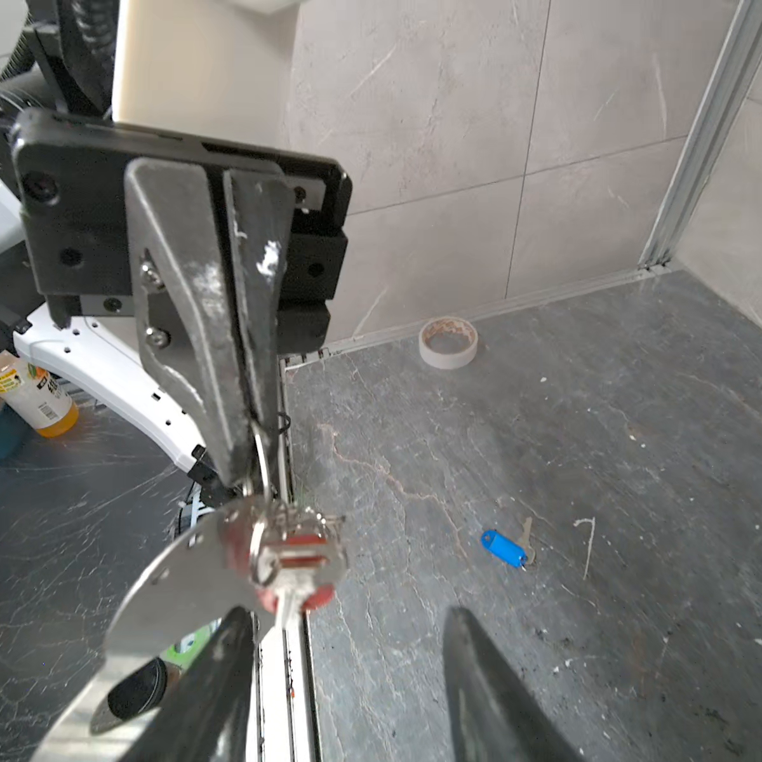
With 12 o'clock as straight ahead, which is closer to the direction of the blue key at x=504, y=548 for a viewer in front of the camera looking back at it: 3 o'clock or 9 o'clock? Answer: 9 o'clock
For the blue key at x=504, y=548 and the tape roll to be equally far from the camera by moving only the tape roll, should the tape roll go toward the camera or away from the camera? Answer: toward the camera
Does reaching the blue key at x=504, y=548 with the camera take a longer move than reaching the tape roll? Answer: no
